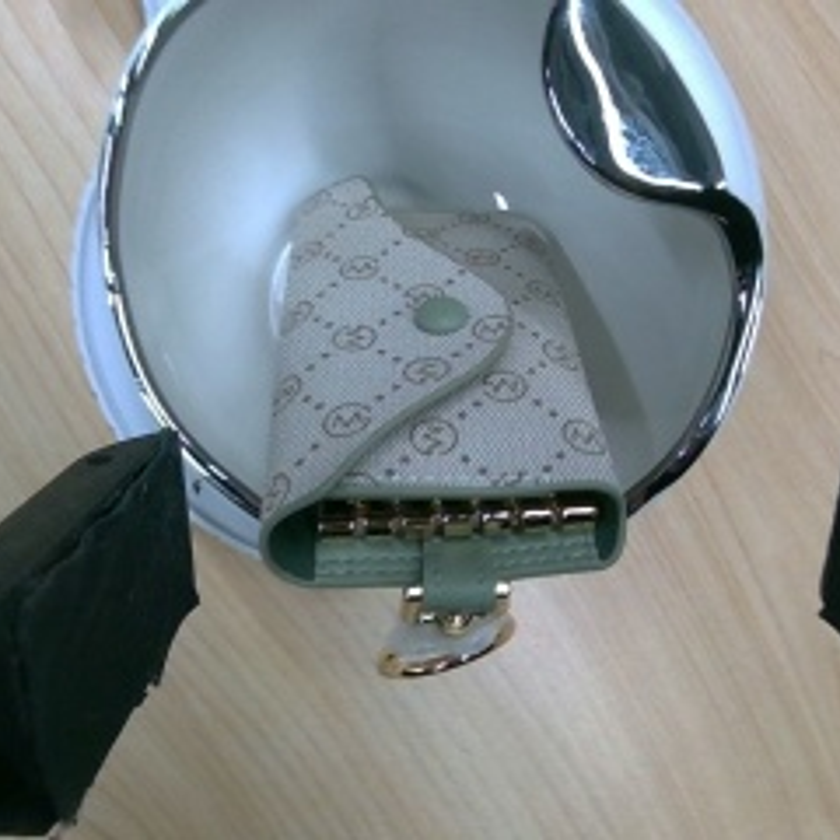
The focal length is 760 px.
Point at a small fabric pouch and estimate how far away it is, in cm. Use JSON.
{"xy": [442, 491], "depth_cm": 12.2}
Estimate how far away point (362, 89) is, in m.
0.17
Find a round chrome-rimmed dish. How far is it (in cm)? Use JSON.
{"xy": [638, 183], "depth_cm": 12.2}
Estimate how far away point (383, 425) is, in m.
0.13
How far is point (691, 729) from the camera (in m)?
0.25
